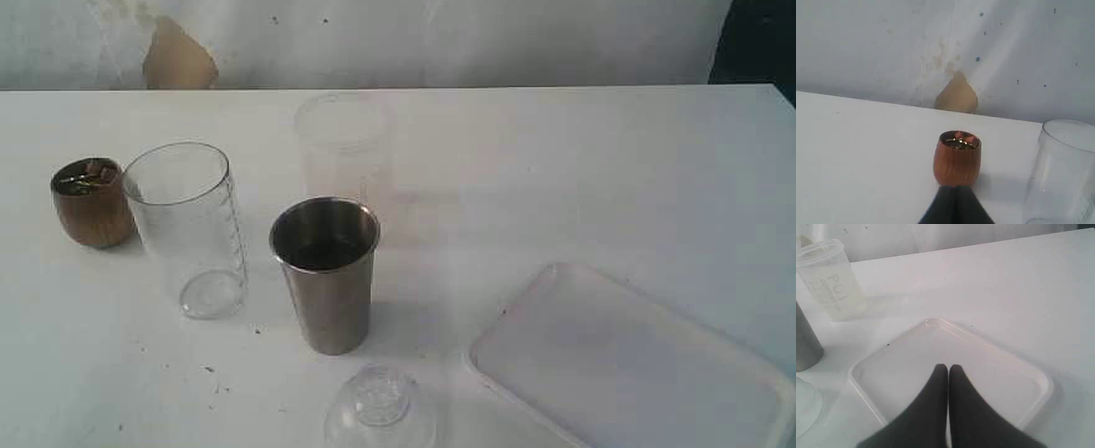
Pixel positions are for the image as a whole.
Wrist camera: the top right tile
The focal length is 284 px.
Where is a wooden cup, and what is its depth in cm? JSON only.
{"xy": [957, 159], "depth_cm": 40.5}
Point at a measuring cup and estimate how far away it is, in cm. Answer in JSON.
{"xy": [1066, 184], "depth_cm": 30.6}
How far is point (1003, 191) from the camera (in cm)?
45.7
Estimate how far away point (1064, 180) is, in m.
0.307
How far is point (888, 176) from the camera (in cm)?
45.6
